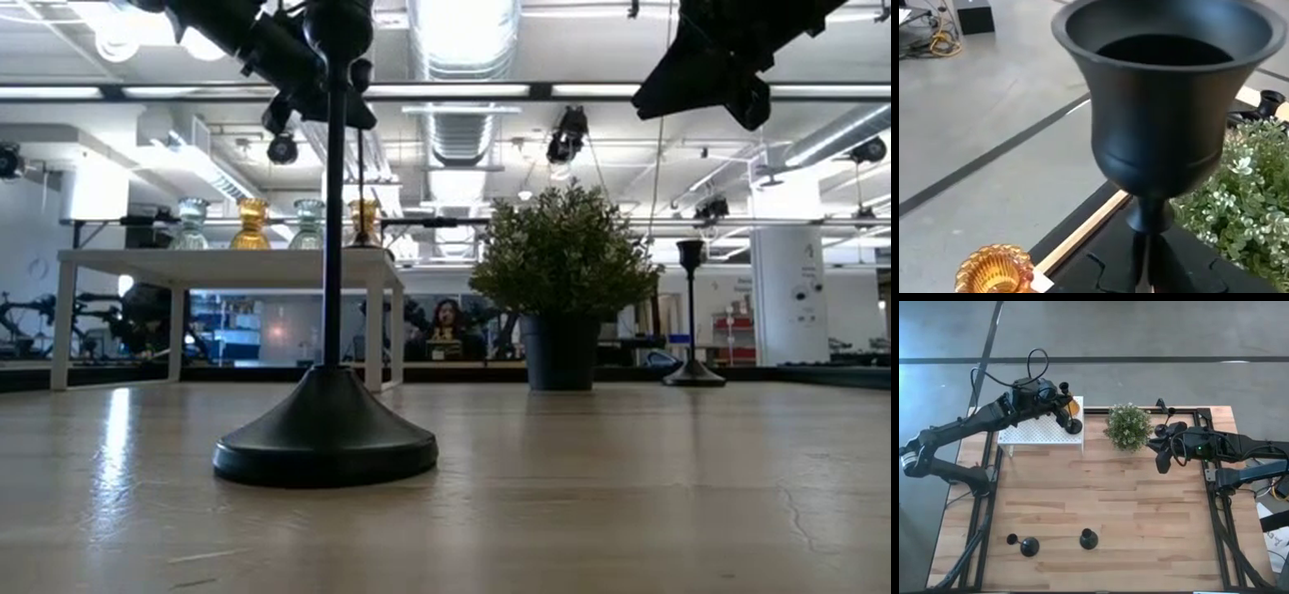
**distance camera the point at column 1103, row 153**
Looks like 0.08 metres.

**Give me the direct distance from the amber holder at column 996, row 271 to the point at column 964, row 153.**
About 1.77 metres.

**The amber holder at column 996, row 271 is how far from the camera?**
That's 0.17 metres.

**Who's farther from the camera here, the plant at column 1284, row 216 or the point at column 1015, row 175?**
It would be the point at column 1015, row 175.

